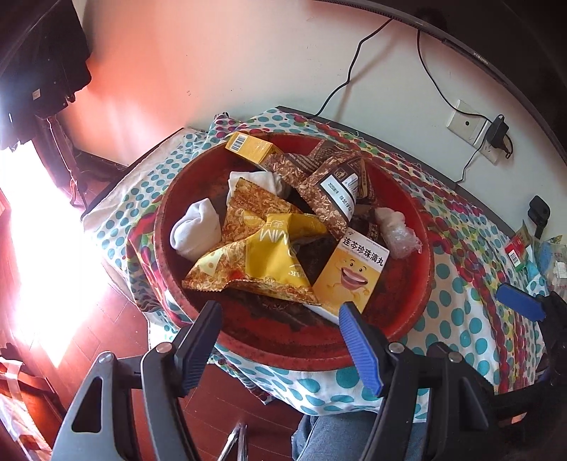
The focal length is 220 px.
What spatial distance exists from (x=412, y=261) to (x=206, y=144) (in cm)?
46.4

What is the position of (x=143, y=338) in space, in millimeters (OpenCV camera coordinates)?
(-537, 368, 680)

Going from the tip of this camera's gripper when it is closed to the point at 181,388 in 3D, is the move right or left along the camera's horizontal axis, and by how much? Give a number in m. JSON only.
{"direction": "left", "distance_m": 0.033}

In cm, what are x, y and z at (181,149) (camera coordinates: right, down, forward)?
(-29.6, -28.7, 56.2)

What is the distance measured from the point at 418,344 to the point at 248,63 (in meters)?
0.658

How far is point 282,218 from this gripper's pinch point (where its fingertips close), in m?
0.069

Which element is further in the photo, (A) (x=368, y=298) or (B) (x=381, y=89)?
(B) (x=381, y=89)

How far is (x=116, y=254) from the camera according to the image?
0.352 meters

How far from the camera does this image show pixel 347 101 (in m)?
0.410

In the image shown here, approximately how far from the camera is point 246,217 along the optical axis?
20.6cm

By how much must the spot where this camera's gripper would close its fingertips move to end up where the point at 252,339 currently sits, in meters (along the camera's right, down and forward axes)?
(-0.024, 0.048, 0.047)

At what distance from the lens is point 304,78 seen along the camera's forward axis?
402mm

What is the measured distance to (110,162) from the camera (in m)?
1.054

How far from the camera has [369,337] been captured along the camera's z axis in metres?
0.078

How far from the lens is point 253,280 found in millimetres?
170

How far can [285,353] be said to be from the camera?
17.3 cm

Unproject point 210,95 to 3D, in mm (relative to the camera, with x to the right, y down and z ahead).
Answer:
(-208, -449, 519)

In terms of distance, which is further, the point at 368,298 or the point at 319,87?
the point at 319,87

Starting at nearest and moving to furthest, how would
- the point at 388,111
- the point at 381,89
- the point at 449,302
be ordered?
the point at 449,302
the point at 381,89
the point at 388,111

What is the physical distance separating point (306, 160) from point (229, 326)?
175mm

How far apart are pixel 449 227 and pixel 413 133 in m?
0.245

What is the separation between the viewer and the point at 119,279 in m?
0.477

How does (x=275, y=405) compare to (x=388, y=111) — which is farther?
(x=275, y=405)

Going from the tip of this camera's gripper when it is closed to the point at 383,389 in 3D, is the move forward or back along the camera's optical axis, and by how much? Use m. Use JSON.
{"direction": "back", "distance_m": 0.075}

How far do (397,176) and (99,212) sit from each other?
0.665m

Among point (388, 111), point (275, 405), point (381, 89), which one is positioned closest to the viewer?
point (381, 89)

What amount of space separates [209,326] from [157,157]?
62.5cm
